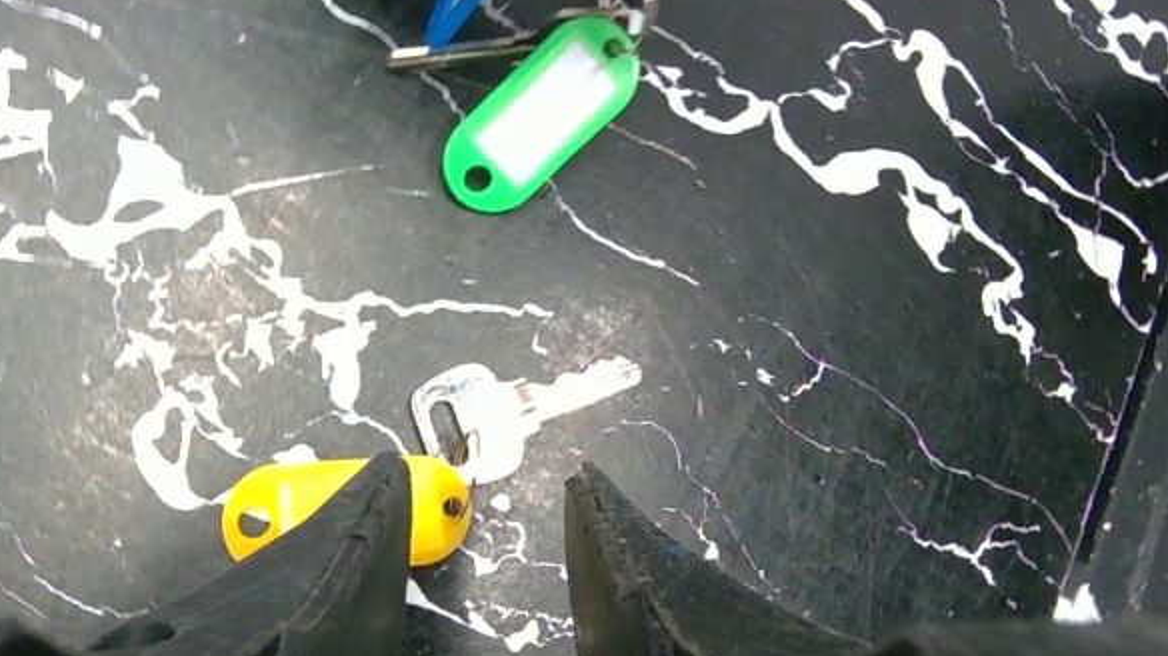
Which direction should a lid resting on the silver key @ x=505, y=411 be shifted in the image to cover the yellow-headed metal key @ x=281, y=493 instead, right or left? Left
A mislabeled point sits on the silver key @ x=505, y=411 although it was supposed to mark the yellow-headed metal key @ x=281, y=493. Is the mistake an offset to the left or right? Right
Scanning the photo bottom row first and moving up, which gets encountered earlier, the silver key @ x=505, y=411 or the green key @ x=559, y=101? The silver key
